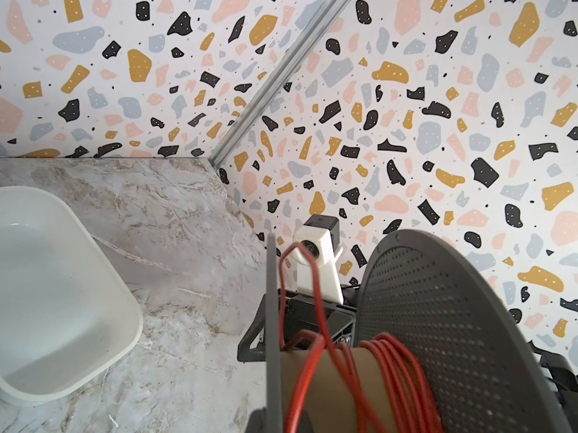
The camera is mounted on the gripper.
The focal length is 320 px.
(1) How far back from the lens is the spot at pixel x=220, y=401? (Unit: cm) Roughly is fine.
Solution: 49
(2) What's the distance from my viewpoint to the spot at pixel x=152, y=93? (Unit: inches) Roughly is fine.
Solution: 24
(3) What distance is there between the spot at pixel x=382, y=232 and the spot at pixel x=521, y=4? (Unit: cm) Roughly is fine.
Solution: 46
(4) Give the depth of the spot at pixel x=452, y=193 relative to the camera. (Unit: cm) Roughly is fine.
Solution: 70
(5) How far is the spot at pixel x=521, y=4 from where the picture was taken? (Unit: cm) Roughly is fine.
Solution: 62
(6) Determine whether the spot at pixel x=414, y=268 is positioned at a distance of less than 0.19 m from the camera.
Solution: Yep
